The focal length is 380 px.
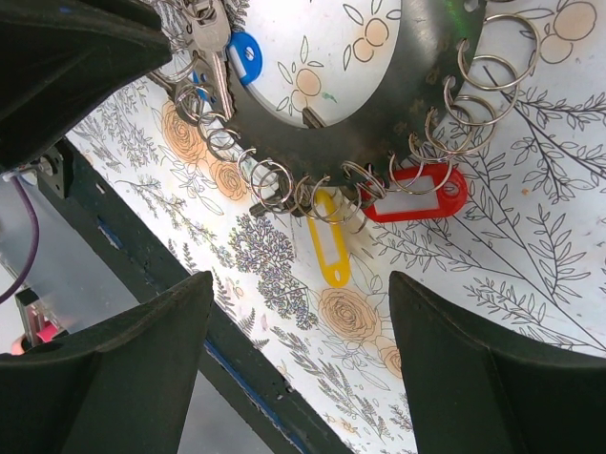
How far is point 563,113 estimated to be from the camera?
117mm

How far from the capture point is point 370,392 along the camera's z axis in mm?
238

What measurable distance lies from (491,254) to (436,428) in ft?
0.264

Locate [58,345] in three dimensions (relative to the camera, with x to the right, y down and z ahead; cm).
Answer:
(-4.9, 2.4, 7.5)

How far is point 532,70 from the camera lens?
0.117 m

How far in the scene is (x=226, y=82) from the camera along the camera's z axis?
18.8 centimetres

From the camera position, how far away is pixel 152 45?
14.2 cm

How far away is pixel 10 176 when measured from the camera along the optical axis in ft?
1.445

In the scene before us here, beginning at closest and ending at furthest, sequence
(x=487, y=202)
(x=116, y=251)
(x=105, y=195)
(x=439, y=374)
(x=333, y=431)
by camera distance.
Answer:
(x=439, y=374) → (x=487, y=202) → (x=333, y=431) → (x=105, y=195) → (x=116, y=251)

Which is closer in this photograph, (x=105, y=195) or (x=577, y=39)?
(x=577, y=39)

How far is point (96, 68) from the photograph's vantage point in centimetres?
13.2

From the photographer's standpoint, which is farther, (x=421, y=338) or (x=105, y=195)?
(x=105, y=195)

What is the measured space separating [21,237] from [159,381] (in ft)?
2.015

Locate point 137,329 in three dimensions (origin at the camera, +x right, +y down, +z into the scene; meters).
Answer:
(-0.038, 0.024, 0.086)

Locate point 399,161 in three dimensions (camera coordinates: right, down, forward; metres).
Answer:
(0.039, -0.026, 0.151)

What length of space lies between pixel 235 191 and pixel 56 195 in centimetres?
28.1

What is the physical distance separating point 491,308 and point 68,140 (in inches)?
13.85

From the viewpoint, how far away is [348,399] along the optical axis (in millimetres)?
256

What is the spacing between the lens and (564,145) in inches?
4.75

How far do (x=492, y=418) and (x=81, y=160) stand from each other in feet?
1.194

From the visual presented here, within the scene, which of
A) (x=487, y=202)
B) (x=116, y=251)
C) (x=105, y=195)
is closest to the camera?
(x=487, y=202)

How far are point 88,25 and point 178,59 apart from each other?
0.091 metres
